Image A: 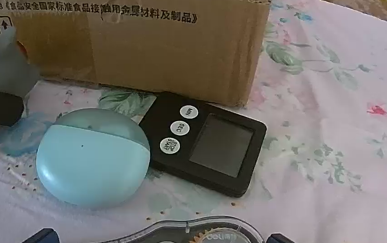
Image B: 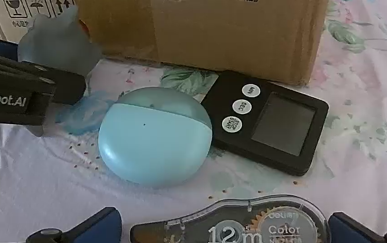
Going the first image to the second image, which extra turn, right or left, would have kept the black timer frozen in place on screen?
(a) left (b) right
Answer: b
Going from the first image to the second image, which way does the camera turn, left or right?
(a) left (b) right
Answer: a
